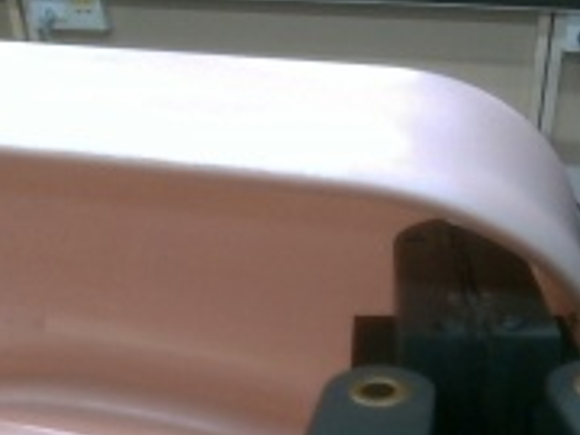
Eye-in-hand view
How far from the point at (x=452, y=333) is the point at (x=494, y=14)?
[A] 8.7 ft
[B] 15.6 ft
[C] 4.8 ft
C

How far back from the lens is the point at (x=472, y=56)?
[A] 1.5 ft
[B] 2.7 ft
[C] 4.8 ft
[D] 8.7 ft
C

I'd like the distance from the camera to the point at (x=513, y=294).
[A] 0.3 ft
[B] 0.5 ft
A

